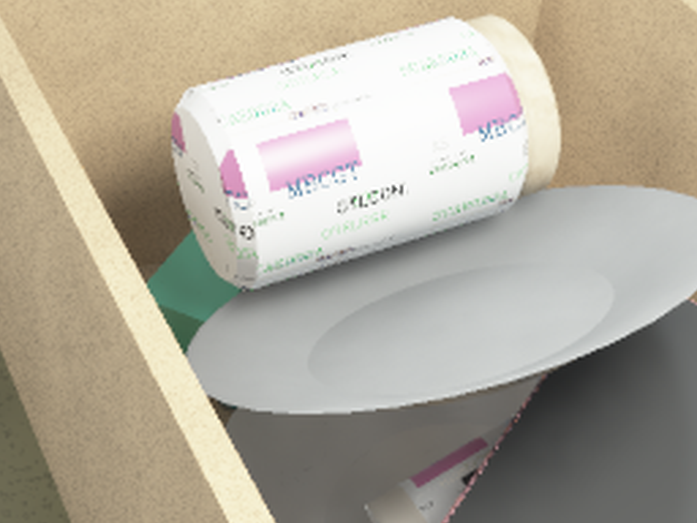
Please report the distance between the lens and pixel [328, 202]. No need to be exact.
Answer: 58 cm.
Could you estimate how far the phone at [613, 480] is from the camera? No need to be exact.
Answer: 56 cm.
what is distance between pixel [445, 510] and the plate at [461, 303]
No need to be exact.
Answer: 8 cm.
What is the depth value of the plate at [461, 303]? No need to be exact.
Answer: 59 cm.
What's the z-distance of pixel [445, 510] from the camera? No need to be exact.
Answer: 58 cm.
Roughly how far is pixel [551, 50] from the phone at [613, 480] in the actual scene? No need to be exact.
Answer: 27 cm.
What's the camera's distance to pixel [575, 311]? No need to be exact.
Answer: 56 cm.
